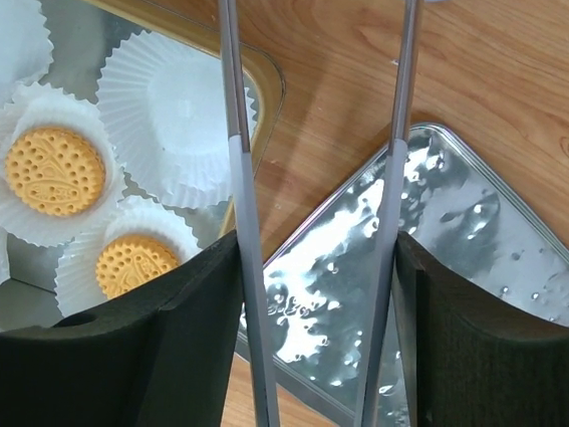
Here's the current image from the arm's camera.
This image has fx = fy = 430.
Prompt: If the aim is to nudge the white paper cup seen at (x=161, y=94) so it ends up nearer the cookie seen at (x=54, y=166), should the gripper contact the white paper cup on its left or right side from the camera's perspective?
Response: right

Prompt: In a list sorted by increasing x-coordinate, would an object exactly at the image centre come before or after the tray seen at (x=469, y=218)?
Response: before

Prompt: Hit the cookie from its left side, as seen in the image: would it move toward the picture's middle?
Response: yes

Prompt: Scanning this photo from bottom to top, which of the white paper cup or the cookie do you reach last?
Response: the white paper cup

